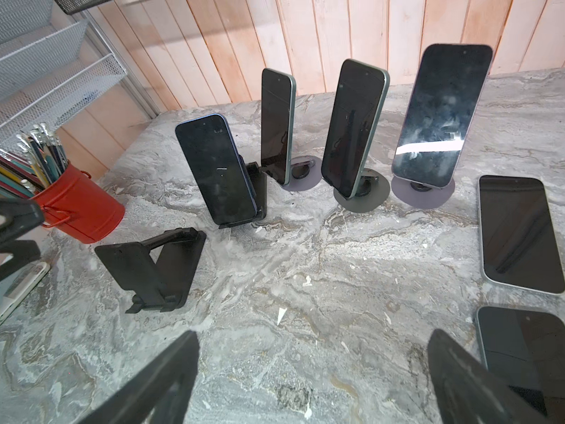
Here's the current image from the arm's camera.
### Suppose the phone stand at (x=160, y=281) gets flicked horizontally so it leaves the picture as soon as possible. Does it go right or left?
left

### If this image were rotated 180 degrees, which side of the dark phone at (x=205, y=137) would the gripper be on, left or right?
left

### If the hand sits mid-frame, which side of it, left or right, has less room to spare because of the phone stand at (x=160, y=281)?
left

